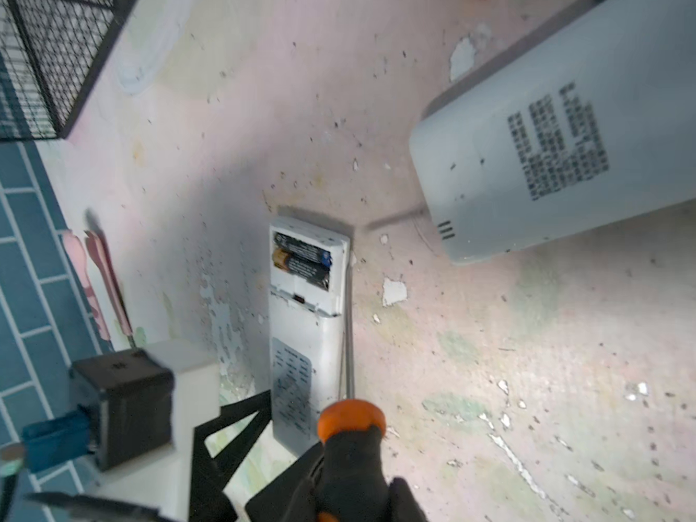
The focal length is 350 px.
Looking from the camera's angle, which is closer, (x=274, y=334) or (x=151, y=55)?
(x=274, y=334)

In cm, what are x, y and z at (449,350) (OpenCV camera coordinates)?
(4.8, 4.0, 16.3)

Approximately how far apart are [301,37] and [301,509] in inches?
7.25

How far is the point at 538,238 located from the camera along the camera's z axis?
117 millimetres

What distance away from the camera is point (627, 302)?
0.384ft

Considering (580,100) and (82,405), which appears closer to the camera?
(580,100)

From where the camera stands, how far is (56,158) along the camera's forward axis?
0.457 meters

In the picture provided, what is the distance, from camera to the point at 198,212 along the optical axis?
0.900ft

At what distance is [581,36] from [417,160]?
0.056m

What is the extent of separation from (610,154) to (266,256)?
185 mm

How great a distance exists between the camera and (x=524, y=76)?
11.0cm

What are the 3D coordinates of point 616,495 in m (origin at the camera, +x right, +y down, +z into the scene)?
(0.105, 0.085, 0.130)

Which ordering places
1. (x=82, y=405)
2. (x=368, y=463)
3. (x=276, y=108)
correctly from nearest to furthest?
(x=368, y=463), (x=82, y=405), (x=276, y=108)

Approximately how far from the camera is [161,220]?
1.038 ft

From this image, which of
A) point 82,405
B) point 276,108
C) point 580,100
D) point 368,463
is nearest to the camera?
point 368,463

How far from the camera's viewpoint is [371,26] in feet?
0.509

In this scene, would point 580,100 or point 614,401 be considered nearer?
point 580,100

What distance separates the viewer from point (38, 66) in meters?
0.400

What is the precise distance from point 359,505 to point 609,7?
0.129 metres

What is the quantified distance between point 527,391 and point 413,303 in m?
0.060

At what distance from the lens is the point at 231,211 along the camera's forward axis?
24.7cm

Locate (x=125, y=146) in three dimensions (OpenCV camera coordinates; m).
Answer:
(-0.199, -0.094, 0.326)

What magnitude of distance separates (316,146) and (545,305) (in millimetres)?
127
